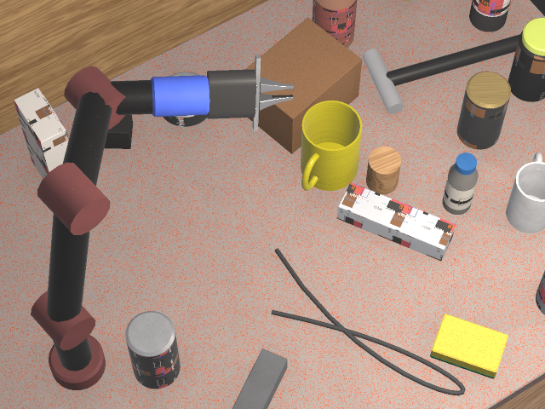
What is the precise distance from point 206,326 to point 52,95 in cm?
62.6

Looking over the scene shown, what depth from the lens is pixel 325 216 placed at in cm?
199.6

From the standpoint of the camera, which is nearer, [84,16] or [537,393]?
[84,16]

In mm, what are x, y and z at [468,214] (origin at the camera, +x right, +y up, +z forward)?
(293, -15, 1998)

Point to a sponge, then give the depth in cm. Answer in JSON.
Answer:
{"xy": [468, 346], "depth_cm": 186.4}

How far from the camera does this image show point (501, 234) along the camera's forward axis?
78.00 inches

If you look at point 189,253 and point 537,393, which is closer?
point 189,253

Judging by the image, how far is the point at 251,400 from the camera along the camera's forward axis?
1815 mm

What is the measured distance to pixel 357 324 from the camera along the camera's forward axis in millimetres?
1909

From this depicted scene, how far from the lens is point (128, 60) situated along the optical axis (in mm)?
2372

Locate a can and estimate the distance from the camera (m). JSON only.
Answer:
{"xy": [483, 110], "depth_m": 1.958}

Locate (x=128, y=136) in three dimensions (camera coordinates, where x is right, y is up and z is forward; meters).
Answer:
(-0.218, 0.102, 2.023)

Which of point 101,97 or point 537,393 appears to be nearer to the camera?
point 101,97

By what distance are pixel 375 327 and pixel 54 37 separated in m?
0.74

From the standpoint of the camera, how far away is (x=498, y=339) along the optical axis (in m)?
1.87

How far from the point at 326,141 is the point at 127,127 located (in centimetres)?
30.5

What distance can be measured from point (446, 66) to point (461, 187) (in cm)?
26.3

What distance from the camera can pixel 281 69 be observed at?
2008 millimetres

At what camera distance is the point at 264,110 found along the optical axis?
201.9 centimetres
